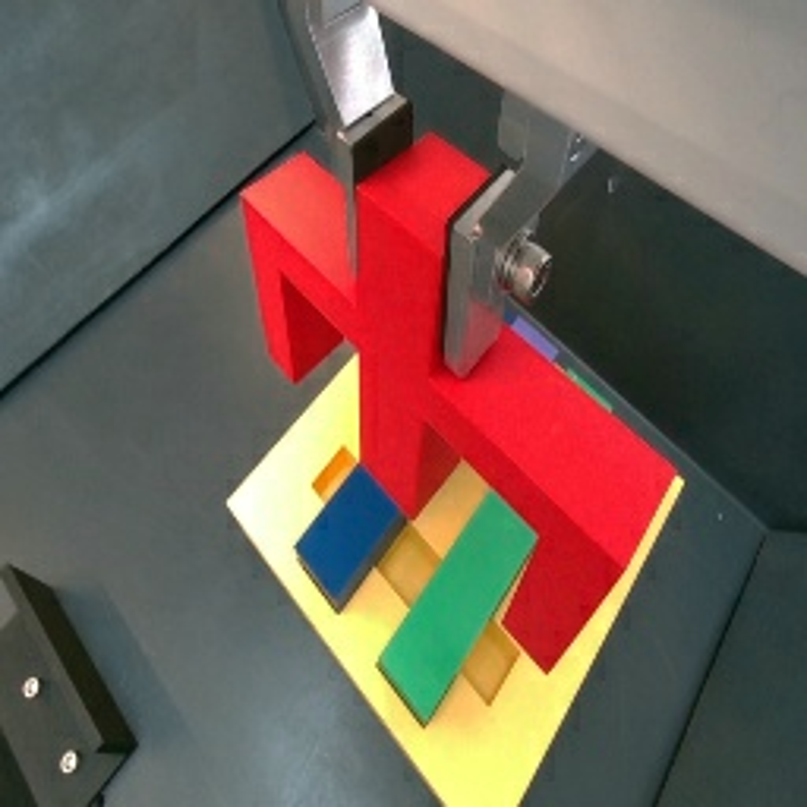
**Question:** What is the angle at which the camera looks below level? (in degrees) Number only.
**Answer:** 61

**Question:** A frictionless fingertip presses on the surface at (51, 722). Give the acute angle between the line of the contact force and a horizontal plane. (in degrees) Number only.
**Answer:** 90

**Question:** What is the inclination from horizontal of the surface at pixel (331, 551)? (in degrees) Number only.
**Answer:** 0

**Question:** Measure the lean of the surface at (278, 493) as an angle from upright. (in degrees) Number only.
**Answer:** 89

